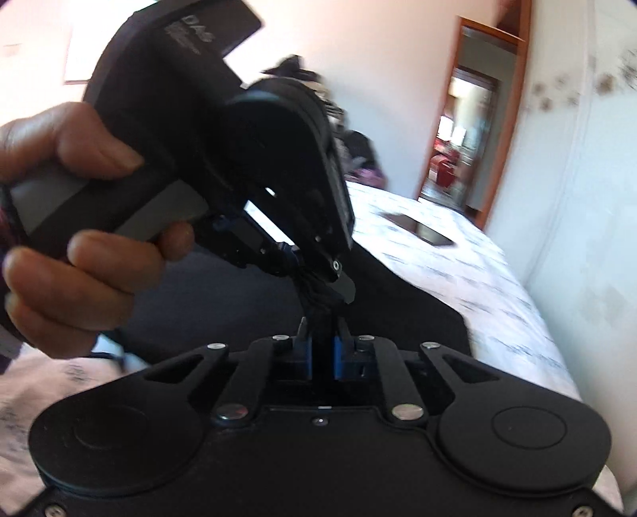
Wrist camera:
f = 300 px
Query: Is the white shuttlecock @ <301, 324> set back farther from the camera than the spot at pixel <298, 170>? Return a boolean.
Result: I don't see any white shuttlecock in this image.
Query: Find an open doorway. Give the pixel, then the depth in metres.
Result: <466, 151>, 3.7 meters
